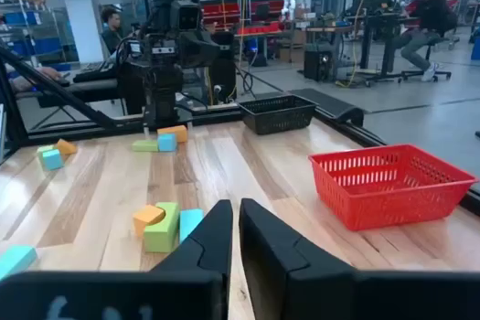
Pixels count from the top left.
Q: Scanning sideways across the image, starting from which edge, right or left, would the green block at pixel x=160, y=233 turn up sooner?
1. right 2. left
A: 2. left
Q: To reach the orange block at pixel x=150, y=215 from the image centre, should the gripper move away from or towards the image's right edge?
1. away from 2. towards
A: 1. away from
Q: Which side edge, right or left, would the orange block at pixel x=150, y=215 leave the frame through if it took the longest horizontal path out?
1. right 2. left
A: 1. right
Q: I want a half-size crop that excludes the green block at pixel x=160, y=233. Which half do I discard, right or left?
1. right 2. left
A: 2. left
